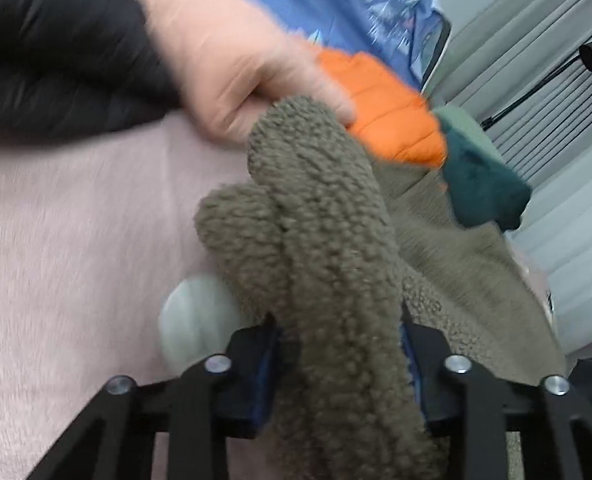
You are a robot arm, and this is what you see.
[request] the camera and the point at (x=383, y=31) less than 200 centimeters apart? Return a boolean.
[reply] true
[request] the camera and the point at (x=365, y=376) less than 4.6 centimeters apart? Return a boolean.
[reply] false
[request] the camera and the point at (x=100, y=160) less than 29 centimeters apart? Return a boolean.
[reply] true
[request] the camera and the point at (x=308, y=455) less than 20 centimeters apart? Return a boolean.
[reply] true
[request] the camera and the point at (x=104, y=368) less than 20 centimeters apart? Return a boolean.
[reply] true
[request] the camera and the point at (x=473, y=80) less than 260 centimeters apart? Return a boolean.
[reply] true
